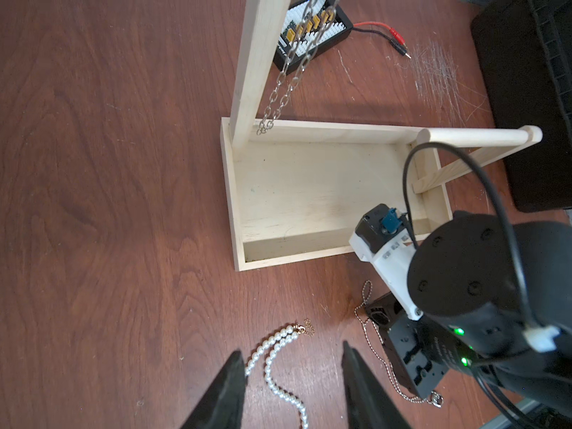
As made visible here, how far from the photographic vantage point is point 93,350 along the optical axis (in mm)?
220

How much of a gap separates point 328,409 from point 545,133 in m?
0.518

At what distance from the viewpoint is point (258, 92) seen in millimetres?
179

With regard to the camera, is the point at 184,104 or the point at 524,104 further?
the point at 524,104

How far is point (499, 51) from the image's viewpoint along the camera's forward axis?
0.446m

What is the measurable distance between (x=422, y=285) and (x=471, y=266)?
31 millimetres

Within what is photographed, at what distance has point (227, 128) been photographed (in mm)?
255

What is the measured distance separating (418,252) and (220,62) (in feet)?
1.013

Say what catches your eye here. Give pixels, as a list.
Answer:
- stand (293, 248)

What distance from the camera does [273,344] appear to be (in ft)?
0.849

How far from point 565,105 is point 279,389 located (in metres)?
0.560

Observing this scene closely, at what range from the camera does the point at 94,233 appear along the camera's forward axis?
23.8cm

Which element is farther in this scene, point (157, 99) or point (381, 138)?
point (381, 138)

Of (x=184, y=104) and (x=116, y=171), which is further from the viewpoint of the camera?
(x=184, y=104)

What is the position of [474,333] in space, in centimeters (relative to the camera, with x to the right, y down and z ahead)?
(10.8, 6.3, 13.1)

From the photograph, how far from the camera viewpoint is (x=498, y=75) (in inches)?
17.68

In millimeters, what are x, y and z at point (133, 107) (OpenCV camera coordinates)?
(-164, -109, 273)

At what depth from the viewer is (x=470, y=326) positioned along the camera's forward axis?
0.127 meters
